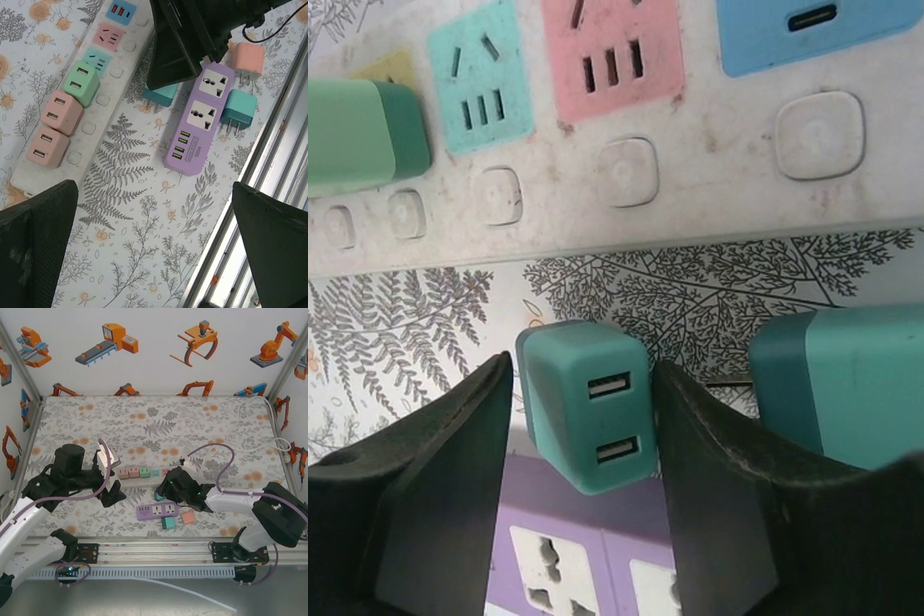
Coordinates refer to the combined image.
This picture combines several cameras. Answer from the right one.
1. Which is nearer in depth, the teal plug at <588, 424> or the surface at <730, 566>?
The surface at <730, 566>, it seems.
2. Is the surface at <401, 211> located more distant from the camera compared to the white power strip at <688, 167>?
yes
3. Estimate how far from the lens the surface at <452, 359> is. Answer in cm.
It's roughly 21.7 centimetres from the lens.
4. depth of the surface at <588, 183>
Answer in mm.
Around 124 millimetres.
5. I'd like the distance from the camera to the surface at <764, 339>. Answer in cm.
Depth: 11.9 centimetres.
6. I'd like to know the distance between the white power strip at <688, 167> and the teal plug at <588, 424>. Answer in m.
Close to 0.066 metres.
